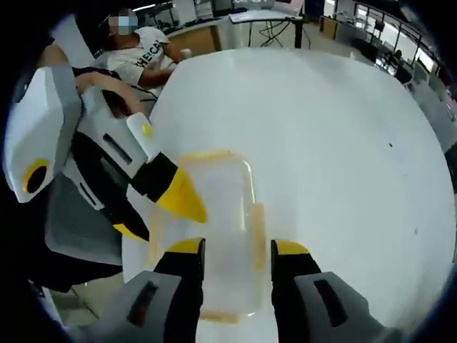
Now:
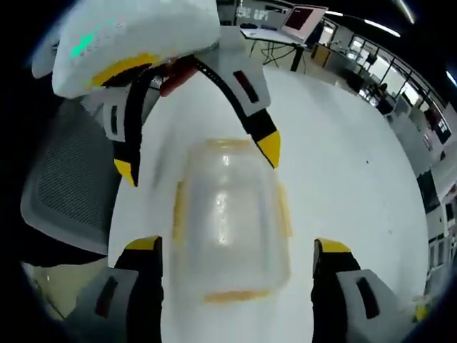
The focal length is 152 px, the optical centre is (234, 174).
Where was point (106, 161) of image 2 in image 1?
hidden
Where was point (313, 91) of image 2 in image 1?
[320, 66]
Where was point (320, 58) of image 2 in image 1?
[330, 31]
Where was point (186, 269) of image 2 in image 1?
hidden
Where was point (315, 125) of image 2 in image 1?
[323, 108]
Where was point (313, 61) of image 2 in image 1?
[322, 34]
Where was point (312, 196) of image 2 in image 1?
[316, 203]
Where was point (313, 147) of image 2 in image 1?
[320, 137]
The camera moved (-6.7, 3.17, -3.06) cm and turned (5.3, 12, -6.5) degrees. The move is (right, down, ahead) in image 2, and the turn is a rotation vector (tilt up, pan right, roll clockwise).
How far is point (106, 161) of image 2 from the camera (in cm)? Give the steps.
Same point in image 1: hidden, so can't triangulate
Depth ≈ 21.4 cm
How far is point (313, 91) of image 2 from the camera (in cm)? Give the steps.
Same point in image 1: (320, 66)
Lens distortion: too large to triangulate
Depth ≈ 46.0 cm
